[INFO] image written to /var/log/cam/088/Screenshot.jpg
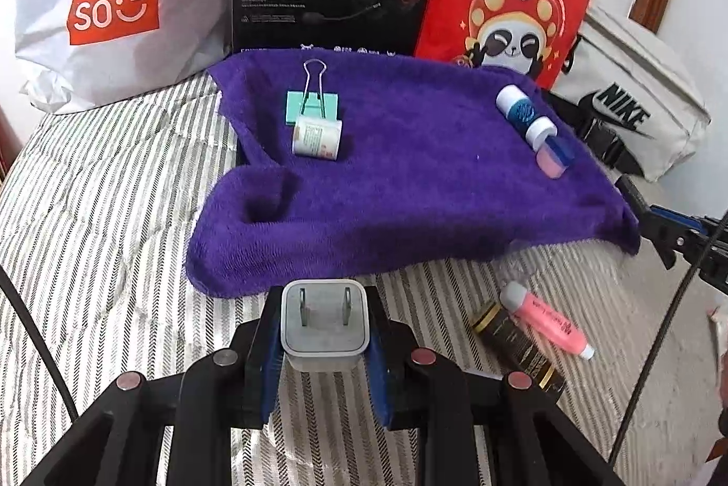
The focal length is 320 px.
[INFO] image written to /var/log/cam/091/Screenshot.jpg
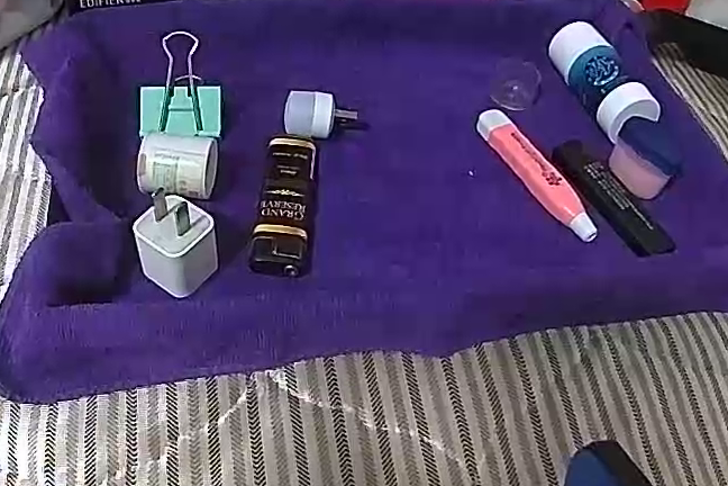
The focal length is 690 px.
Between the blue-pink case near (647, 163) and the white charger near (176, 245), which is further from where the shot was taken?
the blue-pink case
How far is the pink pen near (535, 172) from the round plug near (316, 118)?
4.4 inches
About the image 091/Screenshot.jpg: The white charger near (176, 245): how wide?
1.5 inches
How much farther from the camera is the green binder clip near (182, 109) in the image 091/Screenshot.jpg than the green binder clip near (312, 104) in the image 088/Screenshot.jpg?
3.6 inches
